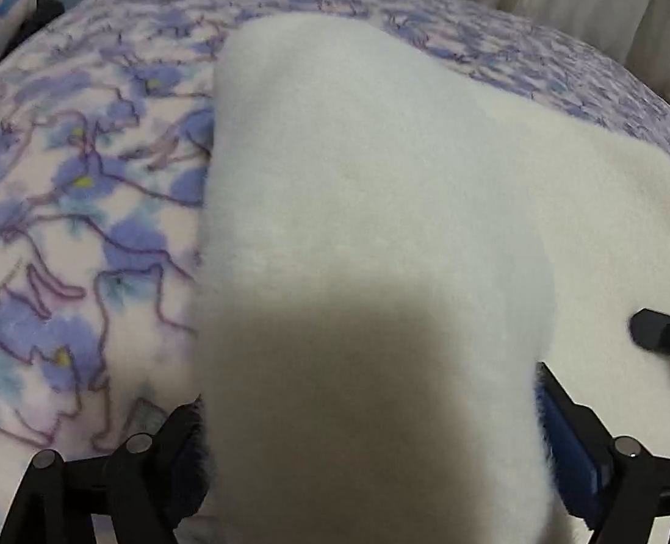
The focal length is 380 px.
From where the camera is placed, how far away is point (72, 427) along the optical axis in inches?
4.49

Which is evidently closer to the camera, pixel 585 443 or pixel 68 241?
pixel 585 443

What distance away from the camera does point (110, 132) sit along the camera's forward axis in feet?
0.647

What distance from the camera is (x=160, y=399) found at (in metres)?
0.133

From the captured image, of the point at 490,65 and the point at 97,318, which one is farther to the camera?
the point at 490,65

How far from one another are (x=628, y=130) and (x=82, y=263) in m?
0.653

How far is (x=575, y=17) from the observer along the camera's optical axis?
72.7 centimetres

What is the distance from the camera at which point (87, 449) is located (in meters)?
0.112

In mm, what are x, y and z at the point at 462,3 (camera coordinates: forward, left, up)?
(579, -238, 539)

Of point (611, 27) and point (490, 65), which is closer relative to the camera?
point (490, 65)

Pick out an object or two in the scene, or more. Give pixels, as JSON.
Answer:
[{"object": "purple cat-print blanket", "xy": [50, 220]}, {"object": "folded white fleece garment", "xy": [380, 232]}]

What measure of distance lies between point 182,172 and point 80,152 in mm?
76

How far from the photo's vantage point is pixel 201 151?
0.202 meters

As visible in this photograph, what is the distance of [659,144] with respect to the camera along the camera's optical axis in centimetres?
43.5

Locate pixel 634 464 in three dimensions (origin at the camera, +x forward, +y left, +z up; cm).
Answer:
(5.5, -6.4, -4.4)

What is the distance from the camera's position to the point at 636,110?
0.503 meters

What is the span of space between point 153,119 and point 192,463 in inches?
8.24

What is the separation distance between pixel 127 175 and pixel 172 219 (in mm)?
45
